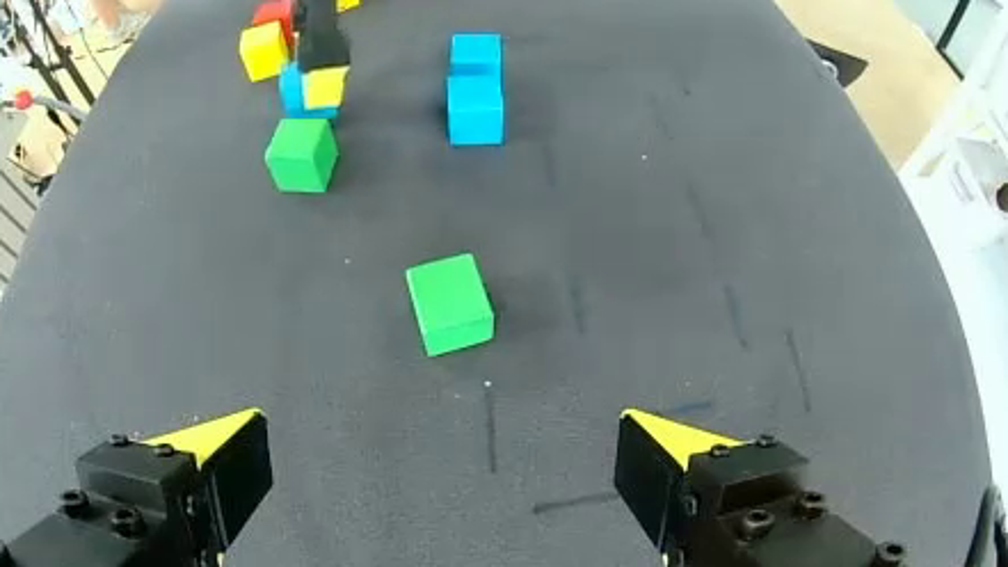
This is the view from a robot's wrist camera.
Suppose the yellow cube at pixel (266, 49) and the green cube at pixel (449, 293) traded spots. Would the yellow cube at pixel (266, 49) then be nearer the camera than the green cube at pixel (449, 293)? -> Yes.
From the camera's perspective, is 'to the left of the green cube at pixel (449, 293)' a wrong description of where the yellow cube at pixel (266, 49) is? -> No.
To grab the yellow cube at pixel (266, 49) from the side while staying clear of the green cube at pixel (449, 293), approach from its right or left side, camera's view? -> Left.
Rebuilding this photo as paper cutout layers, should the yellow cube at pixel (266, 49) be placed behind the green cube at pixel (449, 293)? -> Yes.
